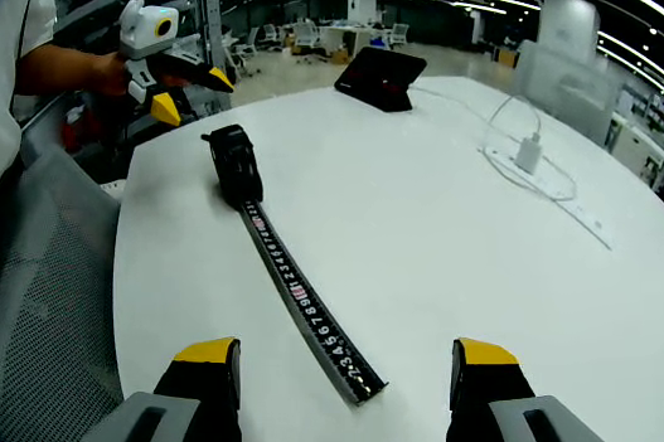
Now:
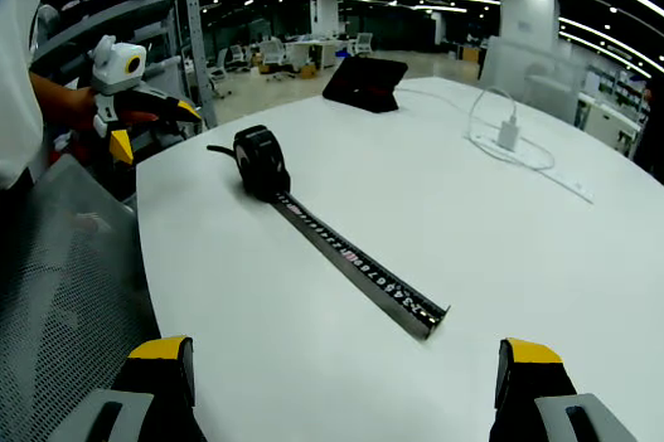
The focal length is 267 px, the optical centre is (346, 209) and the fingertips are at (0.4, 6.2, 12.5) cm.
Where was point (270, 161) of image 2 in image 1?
[236, 169]
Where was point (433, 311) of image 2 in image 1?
[371, 380]
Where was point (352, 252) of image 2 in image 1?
[302, 287]
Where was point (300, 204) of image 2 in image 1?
[266, 218]
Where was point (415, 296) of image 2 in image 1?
[356, 357]
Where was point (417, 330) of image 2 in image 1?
[350, 395]
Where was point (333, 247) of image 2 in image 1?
[284, 278]
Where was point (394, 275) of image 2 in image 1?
[340, 327]
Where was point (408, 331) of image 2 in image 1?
[341, 393]
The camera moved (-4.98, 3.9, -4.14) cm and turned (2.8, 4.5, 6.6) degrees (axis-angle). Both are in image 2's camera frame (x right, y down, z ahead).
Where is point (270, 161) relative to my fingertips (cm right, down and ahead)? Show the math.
Match in image 1: (236, 169)
Lens distortion: small
Without the rotation = (236, 169) rotated by (-2.8, -4.5, -6.6) degrees = (208, 196)
Parallax in x = 208 - 270 = -62 px
Pixels from centre = 208 - 346 = -138 px
Depth = (focal length · move right - pixels from centre · move ahead) / parallax = (267 · (-4.98) - (-138) · (-4.14)) / (-62) = (-1329.66 - 571.32) / (-62) = -1900.98 / (-62) = 30.7 cm
Right of the camera ≈ -9.1 cm
Down from the camera ≈ -5.7 cm
From the fingertips = (right, down, depth) - fingertips = (-9.1, -5.7, 30.7) - (0.4, 6.2, 12.5) = (-9.5, -11.9, 18.2) cm
Between the fingers? no
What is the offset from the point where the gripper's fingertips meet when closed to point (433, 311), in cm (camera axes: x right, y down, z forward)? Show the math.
Match in image 1: (371, 380)
Lens distortion: too large to triangulate
Depth ≈ 18.9 cm
Right of the camera ≈ 6.7 cm
Down from the camera ≈ 7.9 cm
From the fingertips = (right, down, depth) - fingertips = (6.7, 7.9, 18.9) - (0.4, 6.2, 12.5) = (6.3, 1.7, 6.4) cm
Between the fingers? no
